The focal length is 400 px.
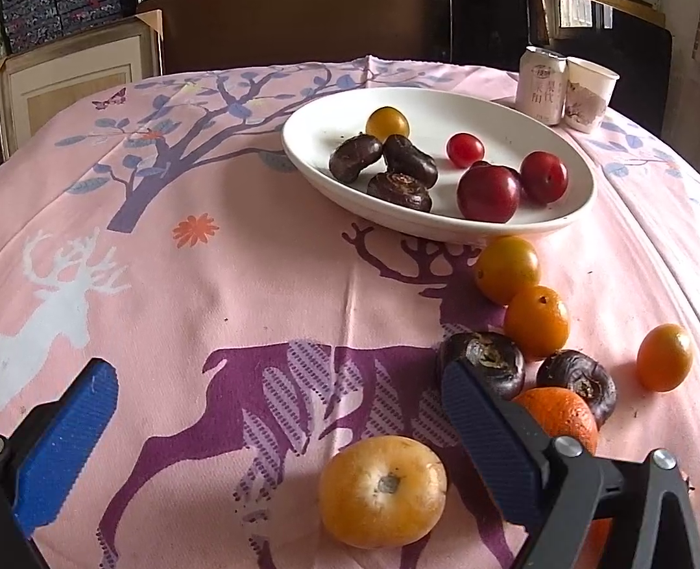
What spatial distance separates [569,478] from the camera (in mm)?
65

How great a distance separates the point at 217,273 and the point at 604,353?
227 mm

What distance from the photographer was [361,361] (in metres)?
0.186

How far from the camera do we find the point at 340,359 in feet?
0.605

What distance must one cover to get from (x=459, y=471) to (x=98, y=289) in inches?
8.50

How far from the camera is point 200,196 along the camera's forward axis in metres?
0.277

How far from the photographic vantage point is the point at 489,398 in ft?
0.310

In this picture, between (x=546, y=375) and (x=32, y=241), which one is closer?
(x=546, y=375)

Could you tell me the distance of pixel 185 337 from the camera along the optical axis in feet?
0.613

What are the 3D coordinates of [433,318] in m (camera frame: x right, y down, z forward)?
(0.044, 0.018, 0.205)

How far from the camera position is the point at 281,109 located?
0.418m

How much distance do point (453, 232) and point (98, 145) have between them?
1.225 ft

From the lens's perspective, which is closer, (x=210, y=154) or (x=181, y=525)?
(x=181, y=525)

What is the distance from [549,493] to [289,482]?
0.103m

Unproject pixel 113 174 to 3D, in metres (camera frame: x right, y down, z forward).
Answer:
(-0.208, -0.097, 0.301)

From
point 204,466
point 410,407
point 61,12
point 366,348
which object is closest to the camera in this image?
point 204,466

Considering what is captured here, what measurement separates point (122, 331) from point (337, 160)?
0.173 meters

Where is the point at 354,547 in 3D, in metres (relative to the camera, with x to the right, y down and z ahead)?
(0.006, 0.096, 0.124)

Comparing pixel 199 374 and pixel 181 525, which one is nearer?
pixel 181 525

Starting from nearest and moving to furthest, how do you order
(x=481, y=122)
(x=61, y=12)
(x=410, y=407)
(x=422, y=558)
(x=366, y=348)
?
1. (x=422, y=558)
2. (x=410, y=407)
3. (x=366, y=348)
4. (x=481, y=122)
5. (x=61, y=12)

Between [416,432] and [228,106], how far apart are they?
412mm

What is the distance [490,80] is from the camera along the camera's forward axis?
53.6 centimetres

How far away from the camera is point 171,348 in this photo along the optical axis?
0.181 meters
